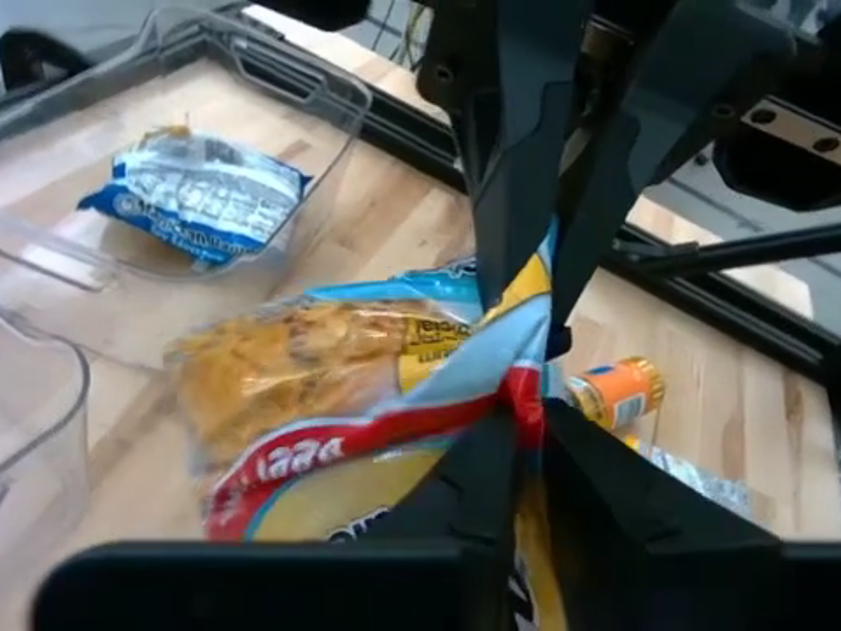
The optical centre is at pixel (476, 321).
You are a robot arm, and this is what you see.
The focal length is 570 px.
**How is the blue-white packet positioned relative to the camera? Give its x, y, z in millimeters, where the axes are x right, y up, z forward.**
-197, 90, 400

